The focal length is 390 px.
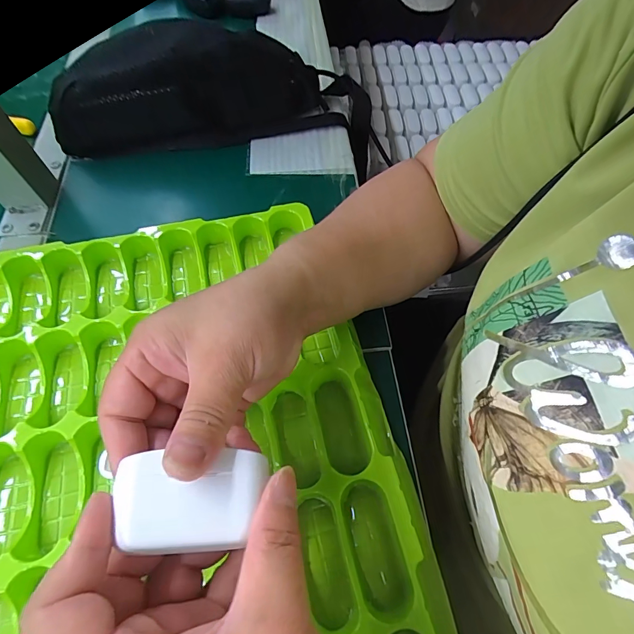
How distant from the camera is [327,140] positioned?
1.398 ft

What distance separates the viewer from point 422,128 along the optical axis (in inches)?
26.89

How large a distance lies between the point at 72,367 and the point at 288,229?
212 millimetres

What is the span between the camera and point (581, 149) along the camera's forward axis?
0.204 m

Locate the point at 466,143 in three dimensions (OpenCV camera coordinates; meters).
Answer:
(0.107, -0.123, 0.277)

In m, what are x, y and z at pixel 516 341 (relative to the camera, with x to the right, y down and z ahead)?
(0.107, 0.013, 0.209)

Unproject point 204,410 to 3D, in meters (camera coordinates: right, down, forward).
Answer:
(-0.051, 0.042, 0.175)

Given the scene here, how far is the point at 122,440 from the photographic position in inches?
7.31

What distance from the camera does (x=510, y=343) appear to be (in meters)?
0.212

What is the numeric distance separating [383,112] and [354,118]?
292 millimetres

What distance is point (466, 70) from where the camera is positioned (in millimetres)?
757

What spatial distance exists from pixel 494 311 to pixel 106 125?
404mm

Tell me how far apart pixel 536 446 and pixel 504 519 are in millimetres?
42

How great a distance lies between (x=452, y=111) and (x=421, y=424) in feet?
1.947

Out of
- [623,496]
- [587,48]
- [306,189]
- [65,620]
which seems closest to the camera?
[65,620]

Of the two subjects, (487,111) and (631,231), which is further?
(487,111)

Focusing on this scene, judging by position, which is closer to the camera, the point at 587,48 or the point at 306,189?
the point at 587,48

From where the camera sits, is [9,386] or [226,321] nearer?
[226,321]

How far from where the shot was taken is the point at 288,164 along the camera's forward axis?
40.7 cm

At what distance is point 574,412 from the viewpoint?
186mm

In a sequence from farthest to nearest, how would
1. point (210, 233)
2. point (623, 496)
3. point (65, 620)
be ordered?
point (210, 233) → point (623, 496) → point (65, 620)

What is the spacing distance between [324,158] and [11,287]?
1.022 ft

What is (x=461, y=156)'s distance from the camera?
0.276 meters
